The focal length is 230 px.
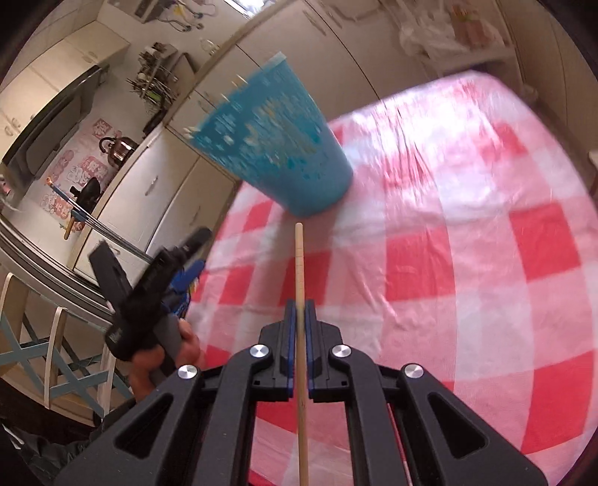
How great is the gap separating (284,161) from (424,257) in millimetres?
145

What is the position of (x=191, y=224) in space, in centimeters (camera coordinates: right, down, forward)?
(-65.4, -15.2, 126.0)

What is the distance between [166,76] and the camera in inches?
44.13

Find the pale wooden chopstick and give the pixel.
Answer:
[300,277]

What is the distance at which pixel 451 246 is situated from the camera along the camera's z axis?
0.144 meters

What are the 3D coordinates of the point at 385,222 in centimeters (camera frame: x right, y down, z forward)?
(7.5, -2.5, 19.4)

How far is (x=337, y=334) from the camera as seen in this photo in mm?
95

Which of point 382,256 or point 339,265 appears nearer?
point 382,256

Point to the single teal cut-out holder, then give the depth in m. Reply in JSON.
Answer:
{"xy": [273, 138], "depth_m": 0.180}

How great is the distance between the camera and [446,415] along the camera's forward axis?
46mm

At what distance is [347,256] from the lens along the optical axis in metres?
0.204

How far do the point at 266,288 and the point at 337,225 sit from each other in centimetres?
10.1

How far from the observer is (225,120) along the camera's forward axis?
0.156 metres

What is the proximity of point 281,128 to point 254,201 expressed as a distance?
20.6 cm

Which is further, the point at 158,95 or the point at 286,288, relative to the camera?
the point at 158,95

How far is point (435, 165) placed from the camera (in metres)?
0.184

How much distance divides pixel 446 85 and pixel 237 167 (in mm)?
312

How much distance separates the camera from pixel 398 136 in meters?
0.234

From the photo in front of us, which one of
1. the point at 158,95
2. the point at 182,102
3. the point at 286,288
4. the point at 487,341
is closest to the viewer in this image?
the point at 487,341
